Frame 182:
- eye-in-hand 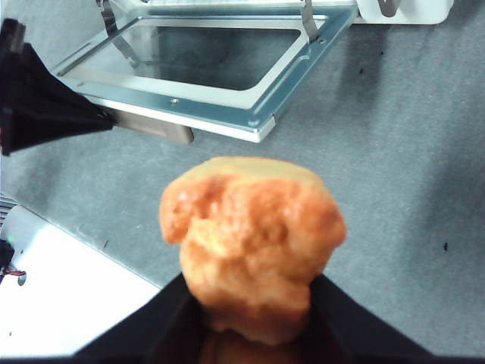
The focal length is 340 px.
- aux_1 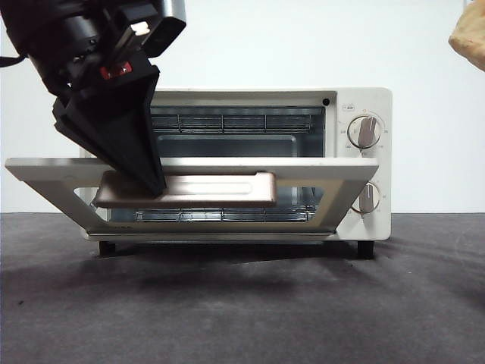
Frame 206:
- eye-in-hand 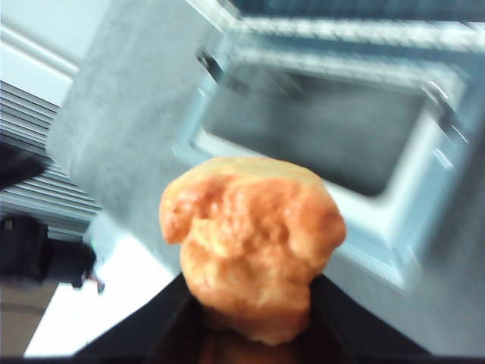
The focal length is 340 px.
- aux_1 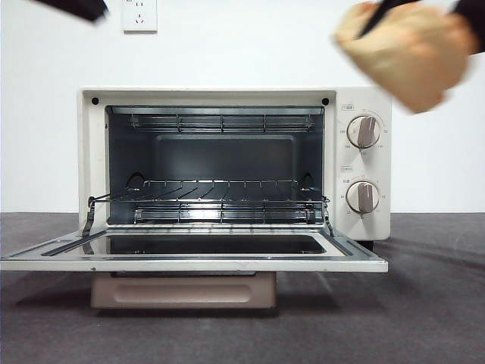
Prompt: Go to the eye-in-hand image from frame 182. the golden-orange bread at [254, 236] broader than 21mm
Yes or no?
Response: Yes

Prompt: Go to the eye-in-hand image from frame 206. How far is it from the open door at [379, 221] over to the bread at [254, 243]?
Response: About 223mm apart.

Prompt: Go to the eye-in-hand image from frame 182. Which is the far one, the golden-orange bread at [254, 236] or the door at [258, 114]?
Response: The door is deeper.

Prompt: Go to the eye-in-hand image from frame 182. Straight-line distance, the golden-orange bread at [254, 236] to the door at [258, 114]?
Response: Straight line: 144mm.

